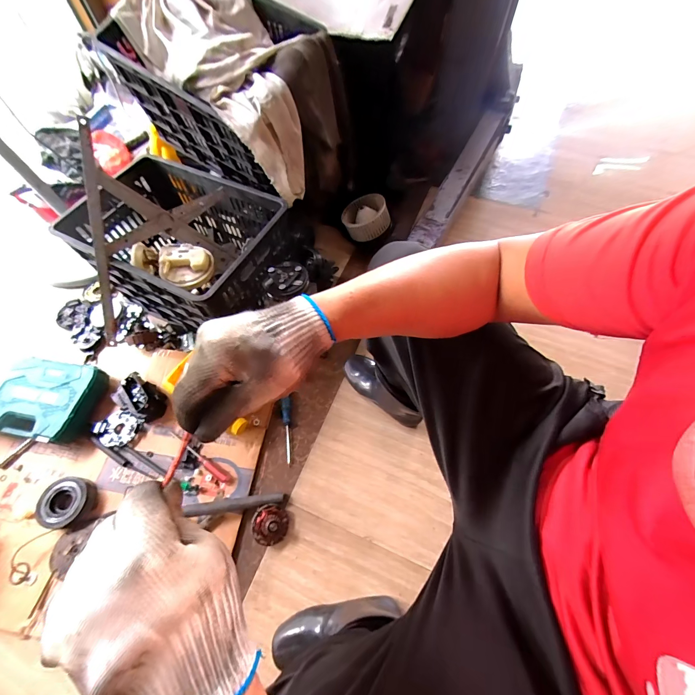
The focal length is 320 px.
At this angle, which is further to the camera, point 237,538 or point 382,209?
point 382,209

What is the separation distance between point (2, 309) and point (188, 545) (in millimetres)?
1287

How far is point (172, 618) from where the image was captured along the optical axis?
0.176 metres

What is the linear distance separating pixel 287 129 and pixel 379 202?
392 mm

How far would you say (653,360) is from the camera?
9.23 inches

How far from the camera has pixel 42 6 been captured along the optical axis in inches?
47.82

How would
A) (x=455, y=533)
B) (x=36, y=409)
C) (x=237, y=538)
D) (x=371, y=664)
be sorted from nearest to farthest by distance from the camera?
(x=371, y=664)
(x=455, y=533)
(x=237, y=538)
(x=36, y=409)

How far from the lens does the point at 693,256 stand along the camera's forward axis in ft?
0.632

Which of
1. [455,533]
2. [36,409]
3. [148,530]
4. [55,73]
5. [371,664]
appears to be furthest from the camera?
[55,73]

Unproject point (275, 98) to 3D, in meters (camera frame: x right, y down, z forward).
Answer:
(-0.157, -0.544, 0.698)

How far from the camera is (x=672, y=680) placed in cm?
18.4

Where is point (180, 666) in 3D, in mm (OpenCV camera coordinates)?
(-90, 172, 173)

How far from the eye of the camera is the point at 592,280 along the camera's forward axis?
0.807 feet

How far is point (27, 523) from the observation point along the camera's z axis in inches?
28.54

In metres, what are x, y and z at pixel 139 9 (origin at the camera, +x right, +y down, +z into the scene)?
(-0.494, -0.802, 0.760)

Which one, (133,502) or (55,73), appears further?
(55,73)

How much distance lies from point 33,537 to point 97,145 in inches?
46.98

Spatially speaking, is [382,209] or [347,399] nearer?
[347,399]

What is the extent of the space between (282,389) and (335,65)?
2.926 ft

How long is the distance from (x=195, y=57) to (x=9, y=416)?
0.949 metres

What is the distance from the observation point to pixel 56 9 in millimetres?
1251

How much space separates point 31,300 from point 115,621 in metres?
1.263

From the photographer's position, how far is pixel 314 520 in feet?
2.364
